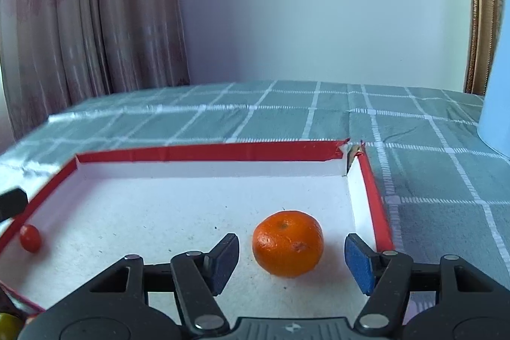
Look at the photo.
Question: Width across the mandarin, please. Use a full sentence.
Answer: Measured across, the mandarin comes to 44mm.

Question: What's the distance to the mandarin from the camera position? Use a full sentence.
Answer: The picture puts the mandarin at a depth of 158mm.

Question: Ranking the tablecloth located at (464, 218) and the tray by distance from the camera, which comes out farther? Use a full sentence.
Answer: Of the tablecloth and the tray, the more remote from the camera is the tray.

